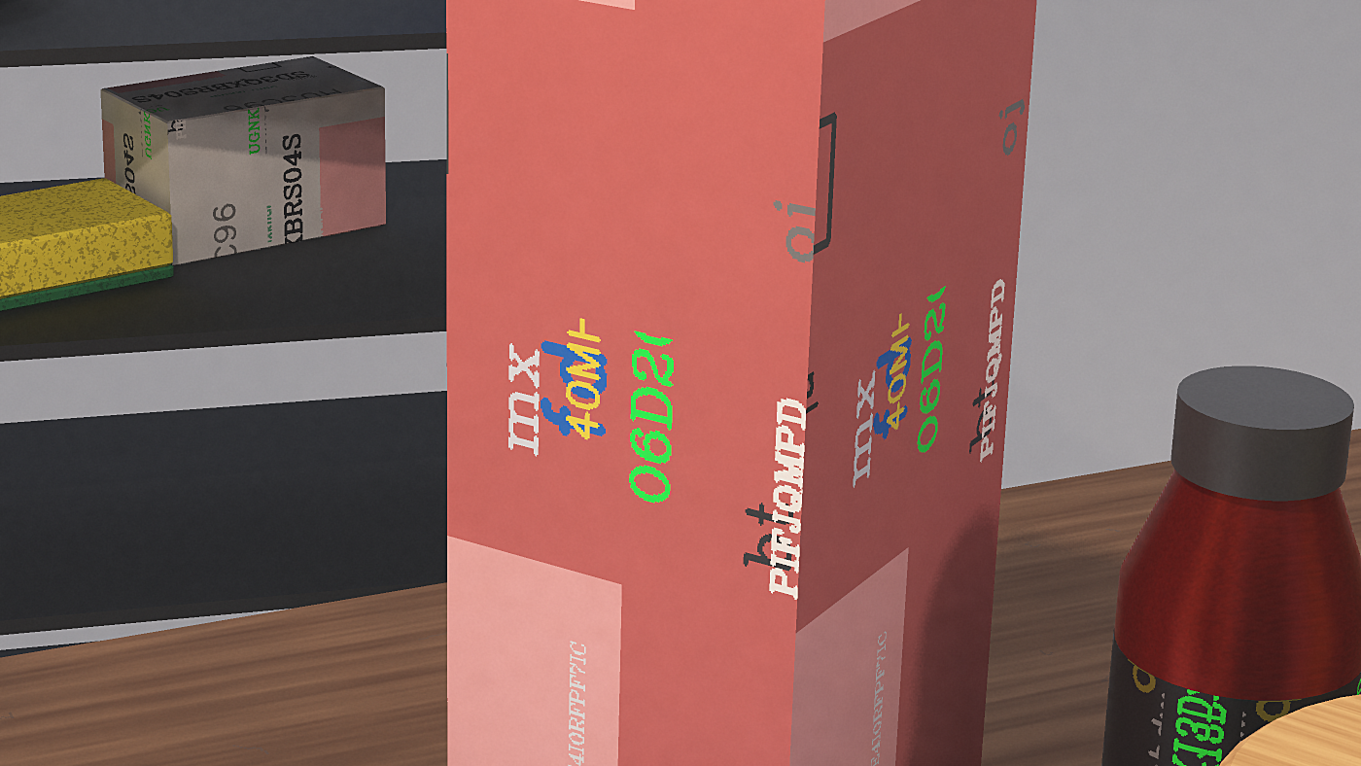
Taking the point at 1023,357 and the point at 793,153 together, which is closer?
the point at 793,153

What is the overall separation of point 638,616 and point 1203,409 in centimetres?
10.2

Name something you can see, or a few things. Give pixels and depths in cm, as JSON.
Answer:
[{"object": "bottle", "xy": [1238, 573], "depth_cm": 49.7}]

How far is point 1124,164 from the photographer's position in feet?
11.729

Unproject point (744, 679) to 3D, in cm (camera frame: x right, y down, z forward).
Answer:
(1.1, 4.9, 48.4)

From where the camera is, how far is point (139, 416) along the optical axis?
1617mm

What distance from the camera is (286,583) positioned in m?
1.421

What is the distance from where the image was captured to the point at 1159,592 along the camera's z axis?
505 mm

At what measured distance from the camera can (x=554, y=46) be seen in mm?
466

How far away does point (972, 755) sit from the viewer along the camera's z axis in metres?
0.557

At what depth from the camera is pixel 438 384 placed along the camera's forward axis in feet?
9.270

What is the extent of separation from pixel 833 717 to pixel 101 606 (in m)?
0.947

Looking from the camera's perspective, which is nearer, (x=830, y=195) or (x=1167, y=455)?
(x=830, y=195)

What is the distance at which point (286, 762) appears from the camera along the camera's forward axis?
24.13 inches

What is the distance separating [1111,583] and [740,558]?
0.817 feet

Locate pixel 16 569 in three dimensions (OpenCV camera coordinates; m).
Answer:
(-0.324, 0.091, 1.428)

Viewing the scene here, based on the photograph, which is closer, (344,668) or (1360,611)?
(1360,611)

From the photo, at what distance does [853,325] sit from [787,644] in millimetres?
53
